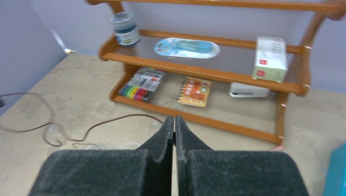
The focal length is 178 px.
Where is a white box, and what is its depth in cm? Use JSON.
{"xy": [269, 59], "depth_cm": 34.6}
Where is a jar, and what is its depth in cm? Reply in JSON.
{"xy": [126, 28], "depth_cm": 45.9}
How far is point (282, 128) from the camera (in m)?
0.415
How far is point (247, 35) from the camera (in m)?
0.451
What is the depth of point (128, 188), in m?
0.030
